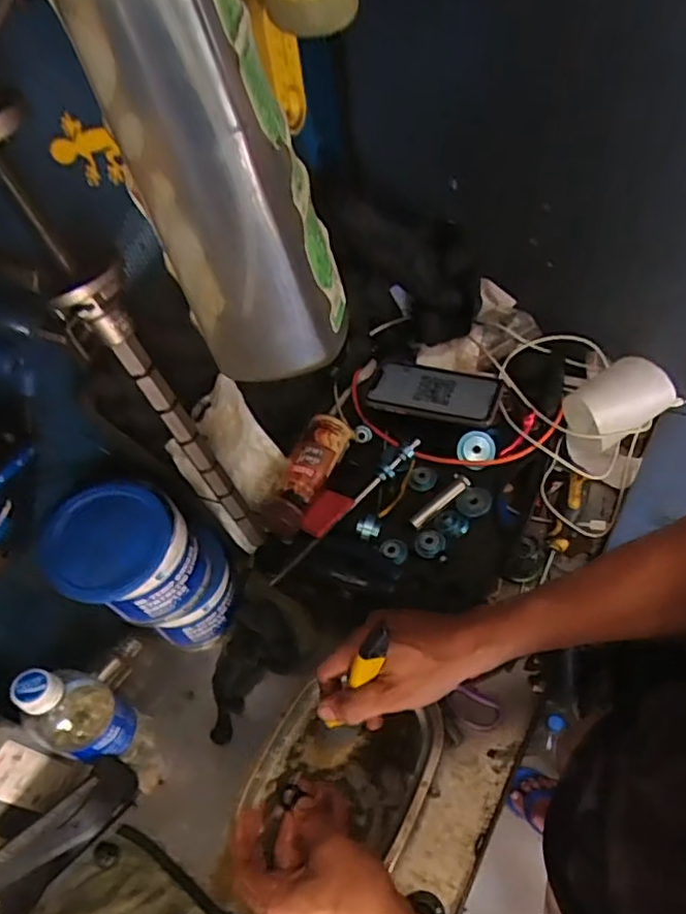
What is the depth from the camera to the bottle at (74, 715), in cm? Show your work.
Edge pixels: (17, 675), (128, 754)
Physical size across the line of sight ≈ 11.8 cm
Apparent size = sqrt((128 - 17)^2 + (754 - 675)^2) = 136 px
Focal length ≈ 610 px
Distance = focal length * physical size / apparent size = 610 * 11.8 / 136 = 52.9 cm
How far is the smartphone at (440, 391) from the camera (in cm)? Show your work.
Edge pixels: (371, 385), (497, 405)
Physical size across the line of sight ≈ 14.5 cm
Apparent size = sqrt((497 - 371)^2 + (405 - 385)^2) = 128 px
Distance = focal length * physical size / apparent size = 610 * 14.5 / 128 = 69.1 cm
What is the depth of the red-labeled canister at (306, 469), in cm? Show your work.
Edge pixels: (338, 418), (271, 532)
Physical size across the line of sight ≈ 14.2 cm
Apparent size = sqrt((338 - 271)^2 + (532 - 418)^2) = 132 px
Distance = focal length * physical size / apparent size = 610 * 14.2 / 132 = 65.6 cm
